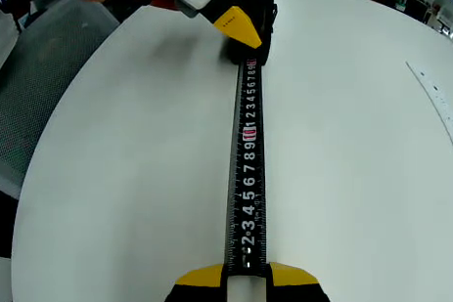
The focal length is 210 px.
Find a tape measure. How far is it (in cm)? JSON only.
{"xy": [247, 245], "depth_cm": 11.6}
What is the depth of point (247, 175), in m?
0.14
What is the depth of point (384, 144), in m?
0.17
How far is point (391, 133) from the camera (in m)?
0.18
